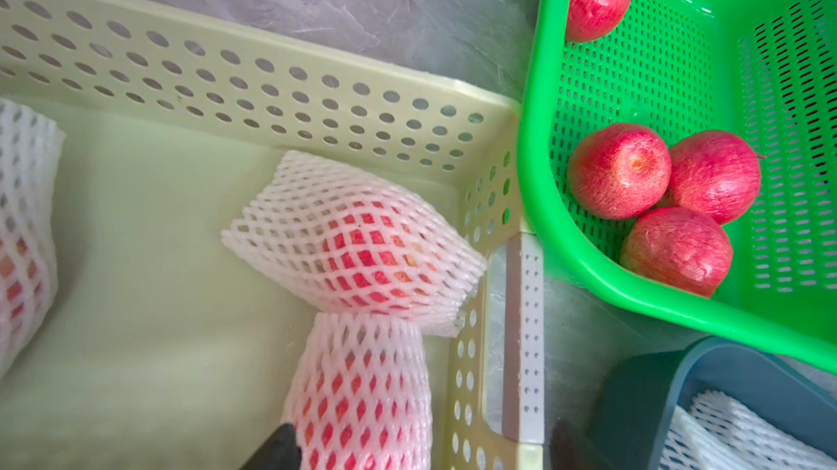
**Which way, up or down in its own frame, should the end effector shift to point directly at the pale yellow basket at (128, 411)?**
Down.

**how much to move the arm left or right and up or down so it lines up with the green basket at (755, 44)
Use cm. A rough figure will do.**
31 cm right, then 9 cm up.

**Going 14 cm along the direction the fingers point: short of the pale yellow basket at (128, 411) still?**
No.

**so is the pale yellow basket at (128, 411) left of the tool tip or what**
Yes.

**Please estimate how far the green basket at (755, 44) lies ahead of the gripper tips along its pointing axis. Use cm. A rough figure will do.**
Approx. 31 cm.

